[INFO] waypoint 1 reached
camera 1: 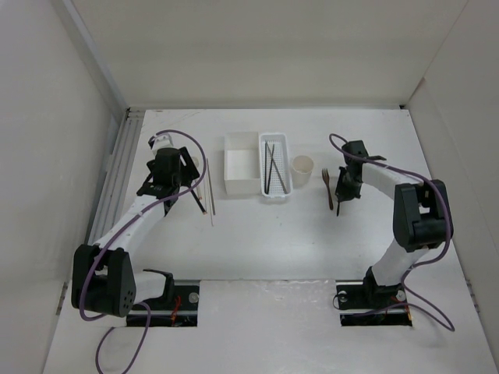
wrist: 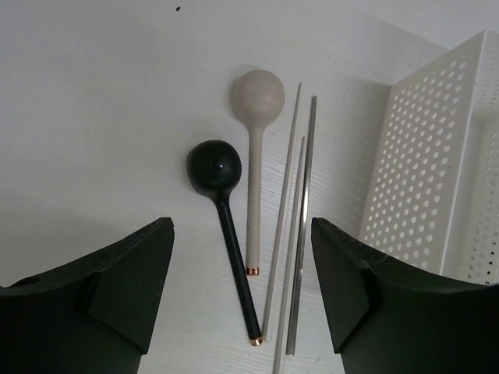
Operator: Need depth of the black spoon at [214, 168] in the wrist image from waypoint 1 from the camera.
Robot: 24.0 centimeters
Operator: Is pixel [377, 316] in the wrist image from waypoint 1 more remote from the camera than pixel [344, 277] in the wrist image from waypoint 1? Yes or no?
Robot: No
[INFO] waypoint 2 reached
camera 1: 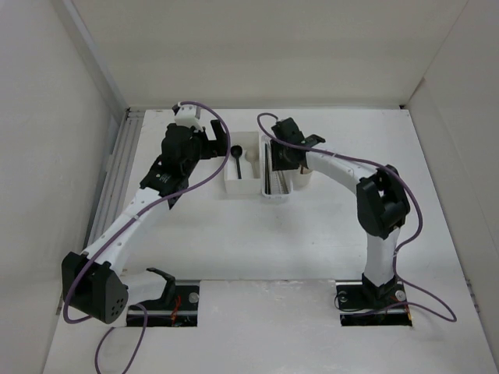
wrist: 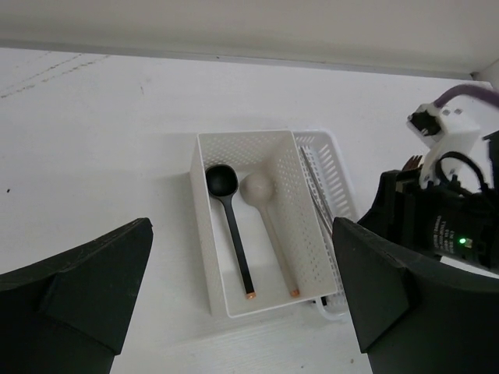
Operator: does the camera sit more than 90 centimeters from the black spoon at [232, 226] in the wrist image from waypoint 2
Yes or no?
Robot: No
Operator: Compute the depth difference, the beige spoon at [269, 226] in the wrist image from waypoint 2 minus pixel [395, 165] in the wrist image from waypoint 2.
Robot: -11.7 centimeters
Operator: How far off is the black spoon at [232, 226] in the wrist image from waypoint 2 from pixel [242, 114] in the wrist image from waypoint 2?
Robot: 19.6 centimeters
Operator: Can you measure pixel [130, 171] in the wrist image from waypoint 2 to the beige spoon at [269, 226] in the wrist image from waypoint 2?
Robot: 20.4 centimeters
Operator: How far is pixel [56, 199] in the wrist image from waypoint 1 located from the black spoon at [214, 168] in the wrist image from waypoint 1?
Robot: 12.5 centimeters
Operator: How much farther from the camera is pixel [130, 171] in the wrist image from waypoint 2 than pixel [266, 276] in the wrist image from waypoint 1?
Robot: 14.1 centimeters
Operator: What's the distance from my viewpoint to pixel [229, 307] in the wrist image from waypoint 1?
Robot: 25.8 centimeters
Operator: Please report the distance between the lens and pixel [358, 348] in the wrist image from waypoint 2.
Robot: 40.0 centimeters
